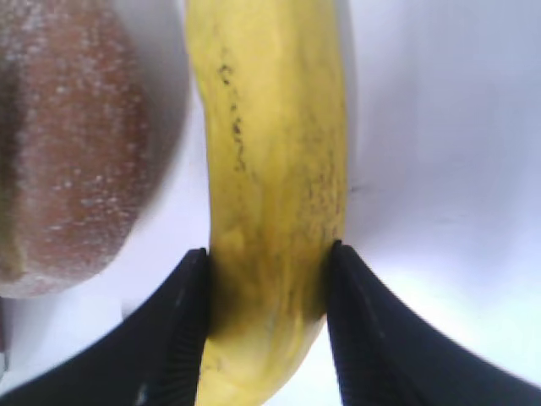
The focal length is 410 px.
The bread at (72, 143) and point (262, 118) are 7.2 cm apart.
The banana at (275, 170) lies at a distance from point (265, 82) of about 2.0 cm.
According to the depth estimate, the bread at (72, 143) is 13.3 cm from the camera.
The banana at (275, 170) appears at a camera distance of 9.8 cm.
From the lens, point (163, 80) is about 15.5 cm away.
